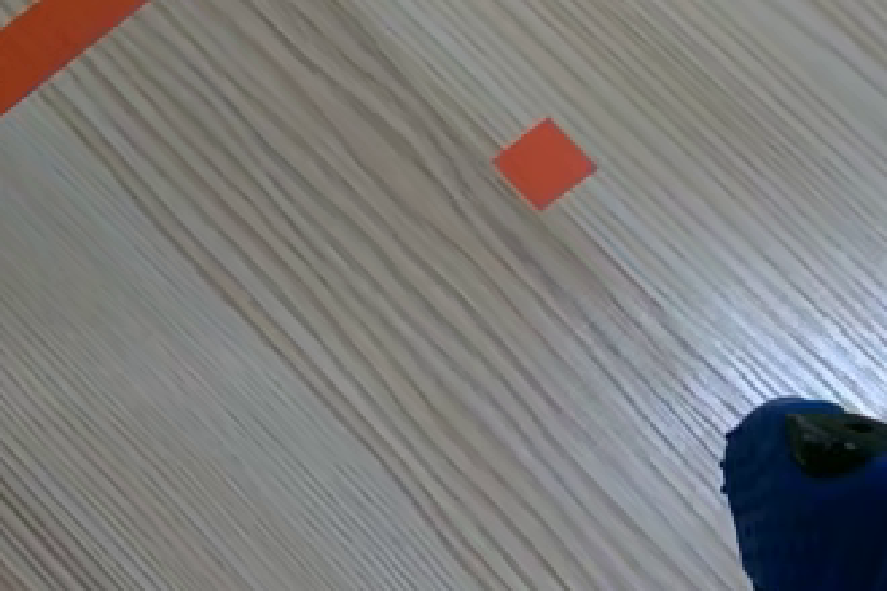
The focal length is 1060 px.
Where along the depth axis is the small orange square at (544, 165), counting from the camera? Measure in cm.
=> 27.8
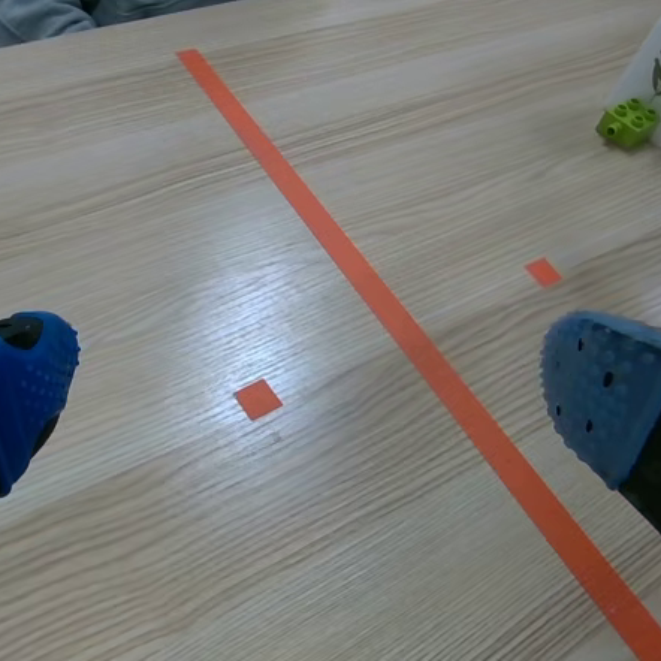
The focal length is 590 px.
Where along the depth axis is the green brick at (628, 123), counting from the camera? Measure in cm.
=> 44.1
